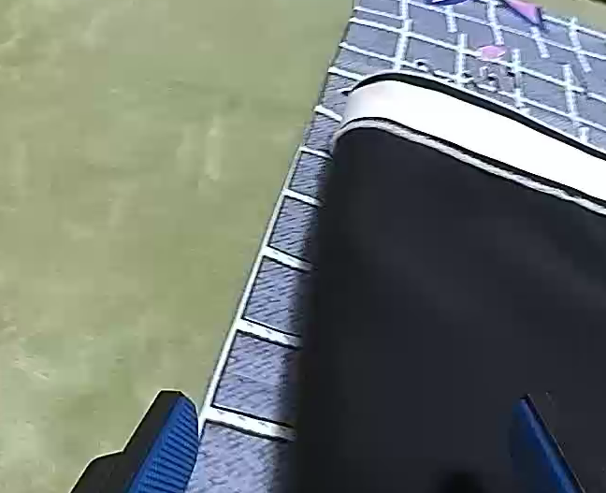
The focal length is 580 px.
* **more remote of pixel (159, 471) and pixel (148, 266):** Pixel (148, 266)
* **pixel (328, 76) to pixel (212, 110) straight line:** 78 mm
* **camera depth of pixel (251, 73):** 346 mm
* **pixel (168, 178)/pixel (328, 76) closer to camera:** Pixel (168, 178)
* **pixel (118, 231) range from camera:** 238 mm
